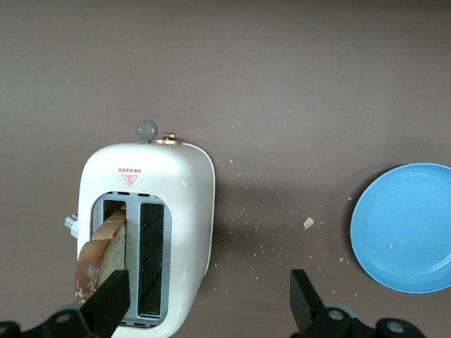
In which direction and by how much should the end effector translate sideways to align with the blue plate at [405, 225]?
=> 0.29 meters right
Quick one: is the toaster at [184, 191] leftward of the tool tip?
=> Yes
Gripper aimed at the toast at [99, 249], within 0.051 meters?
=> No
